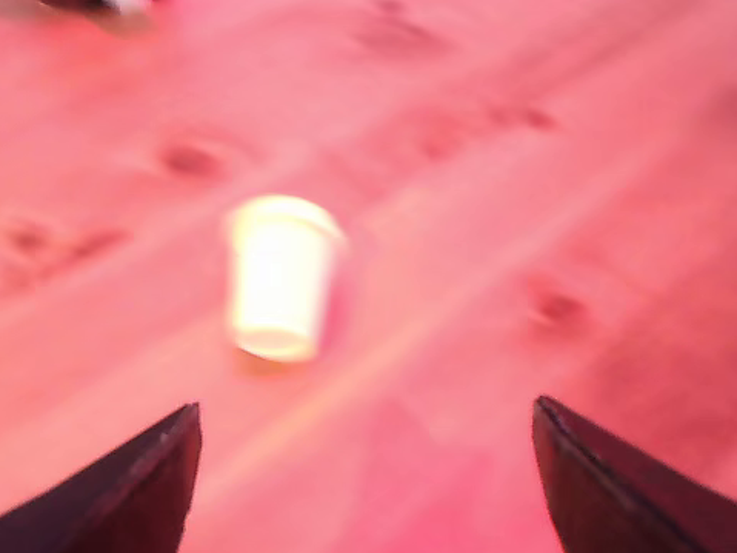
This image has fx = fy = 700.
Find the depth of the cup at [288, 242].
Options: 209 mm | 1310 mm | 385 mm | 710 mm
209 mm
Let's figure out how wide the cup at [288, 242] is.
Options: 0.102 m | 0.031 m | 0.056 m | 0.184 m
0.031 m
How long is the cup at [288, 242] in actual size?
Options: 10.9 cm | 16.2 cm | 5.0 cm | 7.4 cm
5.0 cm
